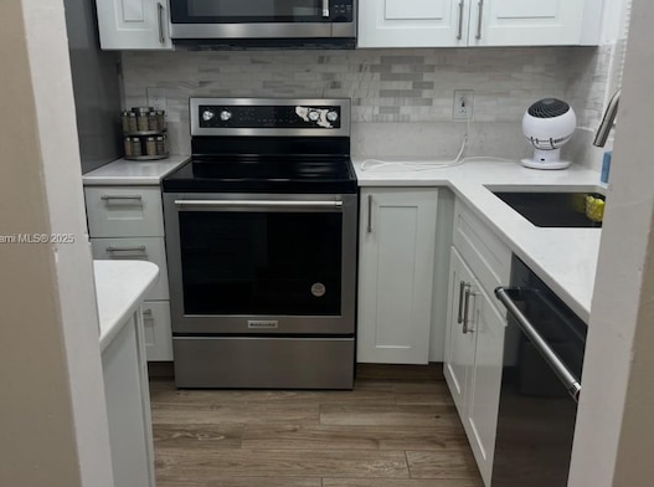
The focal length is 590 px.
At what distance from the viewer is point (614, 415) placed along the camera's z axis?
67cm

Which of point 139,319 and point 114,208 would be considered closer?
point 139,319

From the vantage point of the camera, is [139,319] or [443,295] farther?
[443,295]

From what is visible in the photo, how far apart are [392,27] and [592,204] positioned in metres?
1.06

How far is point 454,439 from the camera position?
2.13 m

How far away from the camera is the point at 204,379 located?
2425mm

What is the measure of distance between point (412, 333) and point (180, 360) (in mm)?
952

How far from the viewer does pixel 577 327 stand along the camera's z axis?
3.45ft

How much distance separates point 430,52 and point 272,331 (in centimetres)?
141

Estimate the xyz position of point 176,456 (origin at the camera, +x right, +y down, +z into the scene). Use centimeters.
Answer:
(-51, 73, 202)

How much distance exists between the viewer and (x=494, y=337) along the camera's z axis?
5.31 feet

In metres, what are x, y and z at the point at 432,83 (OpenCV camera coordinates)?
(0.48, -0.72, 2.69)

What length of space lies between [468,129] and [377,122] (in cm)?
42

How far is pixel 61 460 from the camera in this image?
716mm

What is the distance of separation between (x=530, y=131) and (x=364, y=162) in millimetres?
701

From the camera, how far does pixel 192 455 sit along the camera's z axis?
79.8 inches

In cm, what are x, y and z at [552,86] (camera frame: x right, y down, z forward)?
(102, -71, 268)

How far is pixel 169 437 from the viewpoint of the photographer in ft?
6.95

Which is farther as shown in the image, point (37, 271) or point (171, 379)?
point (171, 379)

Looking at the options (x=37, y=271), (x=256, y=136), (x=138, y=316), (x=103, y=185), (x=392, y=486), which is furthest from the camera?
(x=256, y=136)

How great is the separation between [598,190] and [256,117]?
1.42 m

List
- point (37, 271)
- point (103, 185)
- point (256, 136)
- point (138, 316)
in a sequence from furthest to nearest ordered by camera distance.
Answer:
point (256, 136) > point (103, 185) > point (138, 316) > point (37, 271)

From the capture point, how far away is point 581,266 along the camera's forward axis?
46.4 inches
